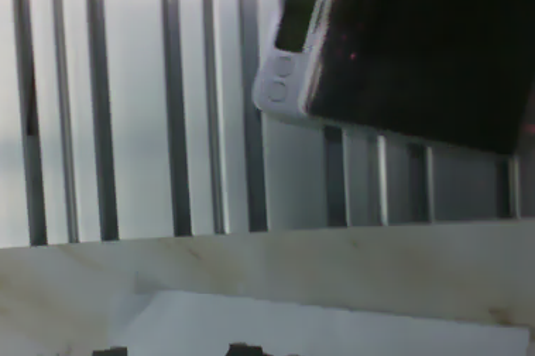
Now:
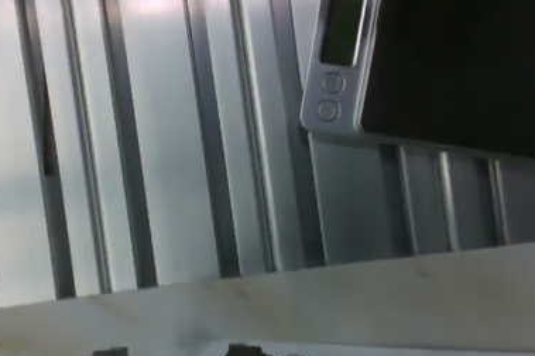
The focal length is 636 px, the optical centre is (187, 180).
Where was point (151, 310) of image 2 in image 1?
[112, 260]
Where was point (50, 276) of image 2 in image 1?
[25, 225]
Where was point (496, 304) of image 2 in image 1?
[419, 277]
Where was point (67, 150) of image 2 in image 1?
[47, 112]
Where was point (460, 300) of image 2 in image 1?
[387, 271]
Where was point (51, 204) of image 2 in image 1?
[31, 160]
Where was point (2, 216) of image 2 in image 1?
out of view
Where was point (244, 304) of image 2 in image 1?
[194, 261]
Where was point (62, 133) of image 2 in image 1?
[44, 97]
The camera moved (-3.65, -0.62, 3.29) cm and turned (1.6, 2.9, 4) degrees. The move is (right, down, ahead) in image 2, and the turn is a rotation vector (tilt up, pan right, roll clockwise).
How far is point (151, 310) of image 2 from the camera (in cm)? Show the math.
Match in image 1: (112, 260)
Lens distortion: small
With the camera's turn undone = (112, 260) rotated by (-1.6, -2.9, -4) degrees = (85, 285)
Parallax in x = 85 - 151 = -66 px
Pixels from centre = 85 - 187 = -102 px
Depth = (focal length · move right - pixels from centre · move ahead) / parallax = (636 · (-3.65) - (-102) · 3.29) / (-66) = (-2321.4 - (-335.58)) / (-66) = -1985.82 / (-66) = 30.1 cm
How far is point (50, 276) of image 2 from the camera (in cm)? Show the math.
Match in image 1: (25, 225)
Lens distortion: small
With the camera's turn undone = (25, 225) rotated by (-1.6, -2.9, -4) degrees = (-6, 256)
Parallax in x = -6 - 50 = -56 px
Pixels from centre = -6 - 187 = -193 px
Depth = (focal length · move right - pixels from centre · move ahead) / parallax = (636 · (-3.65) - (-193) · 3.29) / (-56) = (-2321.4 - (-634.97)) / (-56) = -1686.43 / (-56) = 30.1 cm
